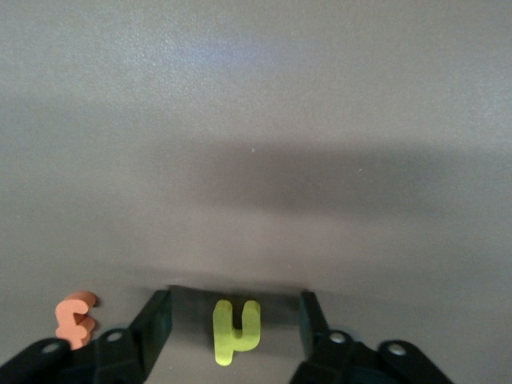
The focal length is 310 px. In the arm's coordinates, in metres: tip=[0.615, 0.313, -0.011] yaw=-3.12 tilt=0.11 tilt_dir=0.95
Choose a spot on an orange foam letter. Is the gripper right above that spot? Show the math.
Orange foam letter: at (75, 324)
Going straight down, the gripper lands at: (237, 305)
Gap right in the picture ≈ -0.081 m
Gap up in the picture ≈ -0.004 m
Picture right, in the arm's axes = (cos(yaw), sin(yaw)) = (cos(-3.12), sin(-3.12)) = (-1.000, -0.022)
Picture up, in the arm's axes = (-sin(yaw), cos(yaw)) = (0.022, -1.000)
Move = gap right × picture right + gap up × picture up = -0.081 × (-1.000, -0.022) + (-0.004) × (0.022, -1.000) = (0.081, 0.006) m
Goal = tip + move = (0.615, 0.313) + (0.081, 0.006) = (0.696, 0.319) m
Distance to move = √(0.081² + 0.006²) = 0.081 m
Lined up (within 0.02 m)? 0.081 ≥ 0.02, so no
